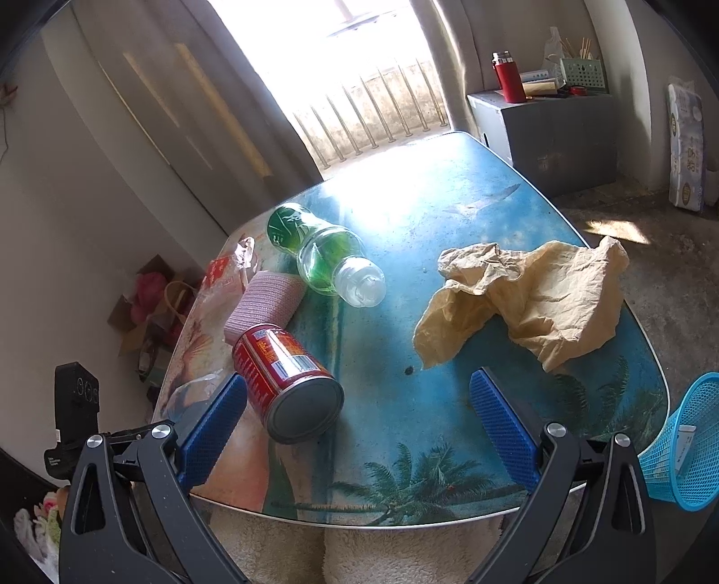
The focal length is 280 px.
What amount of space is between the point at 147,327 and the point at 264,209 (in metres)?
0.823

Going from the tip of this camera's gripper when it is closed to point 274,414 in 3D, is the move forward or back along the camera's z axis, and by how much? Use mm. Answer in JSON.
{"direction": "forward", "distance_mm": 39}

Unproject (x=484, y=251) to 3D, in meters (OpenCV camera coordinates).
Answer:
(0.097, -0.035, 0.196)

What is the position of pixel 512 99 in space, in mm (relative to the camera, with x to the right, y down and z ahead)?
(522, -667, 647)

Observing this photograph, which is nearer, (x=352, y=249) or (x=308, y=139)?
(x=352, y=249)

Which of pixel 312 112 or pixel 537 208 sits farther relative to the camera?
pixel 312 112

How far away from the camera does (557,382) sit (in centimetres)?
14.6

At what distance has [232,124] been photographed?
3.224ft

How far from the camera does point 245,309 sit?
0.320 meters

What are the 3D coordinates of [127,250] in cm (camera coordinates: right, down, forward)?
(-123.2, -25.2, 109.3)

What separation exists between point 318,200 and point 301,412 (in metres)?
0.424

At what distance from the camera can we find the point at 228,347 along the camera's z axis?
34.3 centimetres

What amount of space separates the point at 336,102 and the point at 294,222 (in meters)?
2.080

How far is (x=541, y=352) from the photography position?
14.2 cm

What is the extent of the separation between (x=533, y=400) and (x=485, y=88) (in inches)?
49.58

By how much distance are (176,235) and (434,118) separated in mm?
2025

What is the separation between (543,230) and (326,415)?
0.875 ft

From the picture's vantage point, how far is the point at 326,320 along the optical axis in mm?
289

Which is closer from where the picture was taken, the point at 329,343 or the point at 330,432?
the point at 330,432

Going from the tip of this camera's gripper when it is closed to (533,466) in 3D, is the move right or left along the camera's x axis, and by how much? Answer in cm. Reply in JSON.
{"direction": "right", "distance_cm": 4.9}

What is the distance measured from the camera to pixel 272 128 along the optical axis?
37.25 inches

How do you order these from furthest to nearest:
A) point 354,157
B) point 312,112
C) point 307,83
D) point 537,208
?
point 354,157
point 312,112
point 307,83
point 537,208

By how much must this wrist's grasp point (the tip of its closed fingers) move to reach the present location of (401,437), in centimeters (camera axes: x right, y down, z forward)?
(3.0, 6.3, 4.9)

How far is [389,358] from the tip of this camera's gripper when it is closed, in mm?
101

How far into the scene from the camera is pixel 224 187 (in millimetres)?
1210

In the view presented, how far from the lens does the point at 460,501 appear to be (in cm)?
13.0

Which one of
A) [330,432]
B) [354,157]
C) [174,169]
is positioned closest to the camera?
[330,432]
